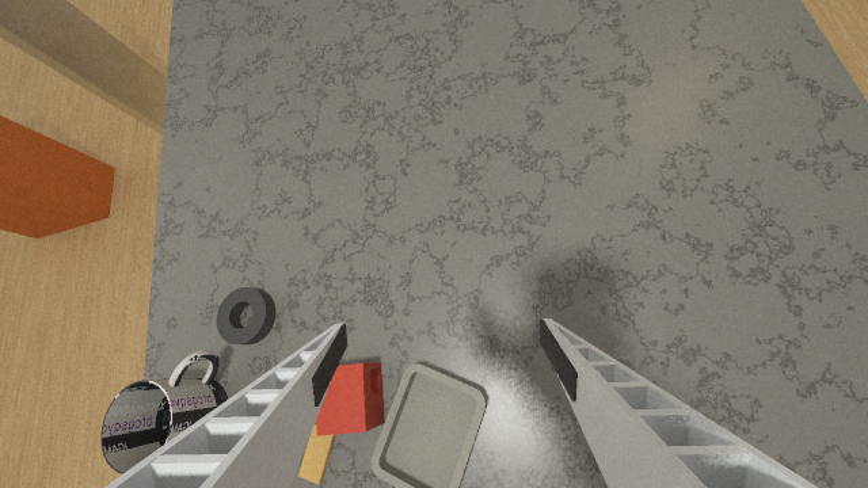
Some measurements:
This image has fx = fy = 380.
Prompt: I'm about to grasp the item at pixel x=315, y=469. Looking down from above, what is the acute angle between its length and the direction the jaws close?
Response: 74 deg.

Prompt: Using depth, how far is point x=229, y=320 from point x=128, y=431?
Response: 0.144 m.

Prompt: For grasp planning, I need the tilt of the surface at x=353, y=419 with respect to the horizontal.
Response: 0 deg.

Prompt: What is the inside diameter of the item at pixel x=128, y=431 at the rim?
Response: 0.081 m.

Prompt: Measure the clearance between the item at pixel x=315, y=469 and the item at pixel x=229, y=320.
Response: 0.119 m.

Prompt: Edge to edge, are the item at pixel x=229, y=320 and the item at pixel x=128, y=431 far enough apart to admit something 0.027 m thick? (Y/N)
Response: N.

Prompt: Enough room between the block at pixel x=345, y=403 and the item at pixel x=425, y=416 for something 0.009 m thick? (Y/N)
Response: N.

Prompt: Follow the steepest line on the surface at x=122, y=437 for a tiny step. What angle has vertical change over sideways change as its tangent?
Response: 89 deg.

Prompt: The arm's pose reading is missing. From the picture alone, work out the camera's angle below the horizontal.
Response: 69 deg.

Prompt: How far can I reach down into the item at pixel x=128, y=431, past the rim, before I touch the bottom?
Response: 0.074 m.

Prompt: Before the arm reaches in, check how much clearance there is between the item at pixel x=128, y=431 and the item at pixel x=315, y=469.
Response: 0.108 m.

